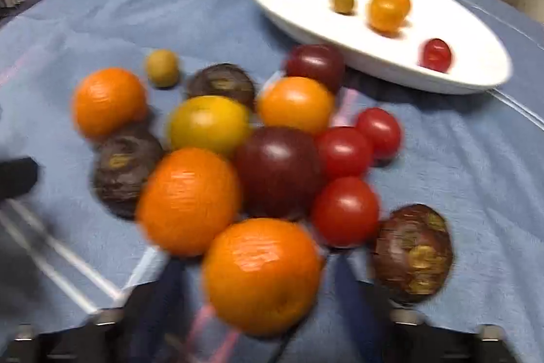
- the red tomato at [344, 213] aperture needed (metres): 0.03
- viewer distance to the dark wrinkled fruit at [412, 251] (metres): 0.11
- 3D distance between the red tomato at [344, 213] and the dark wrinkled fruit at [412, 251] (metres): 0.03
